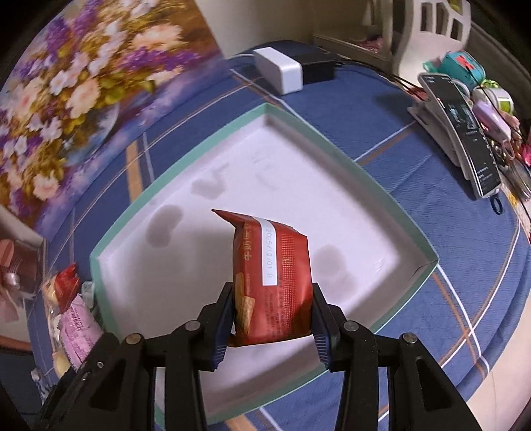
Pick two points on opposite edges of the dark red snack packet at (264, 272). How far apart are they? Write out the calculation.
Physical size ≈ 3.9 cm
Opposite edges: (233, 277), (310, 267)
Size in pixels = √((310 - 233)² + (277 - 267)²) = 78 px
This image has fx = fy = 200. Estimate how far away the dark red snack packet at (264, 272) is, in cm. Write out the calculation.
Distance = focal length × physical size / size in pixels = 200 × 3.9 / 78 = 10.0 cm
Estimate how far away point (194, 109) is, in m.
0.275
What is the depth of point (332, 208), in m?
0.175
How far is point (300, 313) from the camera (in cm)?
9.6
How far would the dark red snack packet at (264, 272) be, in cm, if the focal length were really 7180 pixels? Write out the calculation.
Distance = focal length × physical size / size in pixels = 7180 × 3.9 / 78 = 359.0 cm
